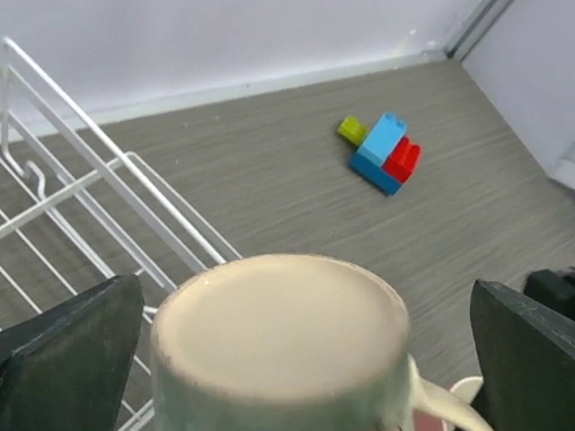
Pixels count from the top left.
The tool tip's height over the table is 32.9 cm.
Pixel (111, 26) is 9.5 cm above the table.
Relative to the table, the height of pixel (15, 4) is 12.4 cm.
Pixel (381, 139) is 4.4 cm above the table.
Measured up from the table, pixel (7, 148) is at 2.0 cm.
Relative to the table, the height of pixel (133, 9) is 11.3 cm.
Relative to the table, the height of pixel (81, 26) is 9.8 cm.
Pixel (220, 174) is 0.0 cm above the table.
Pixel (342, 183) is 0.0 cm above the table.
